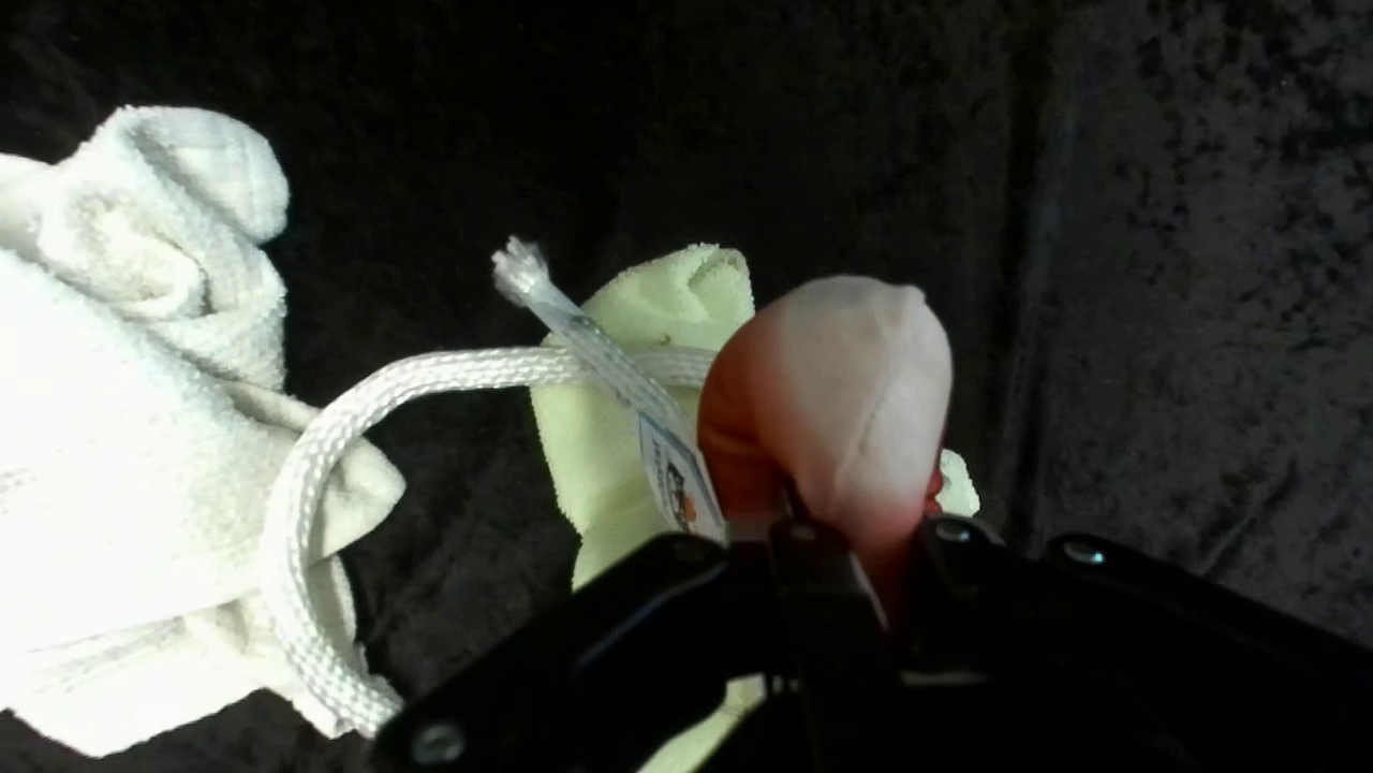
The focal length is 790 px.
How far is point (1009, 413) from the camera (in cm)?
30.0
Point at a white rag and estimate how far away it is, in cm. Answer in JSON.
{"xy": [129, 462], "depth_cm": 22.8}
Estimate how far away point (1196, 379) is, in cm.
30.9
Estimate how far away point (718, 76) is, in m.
0.278
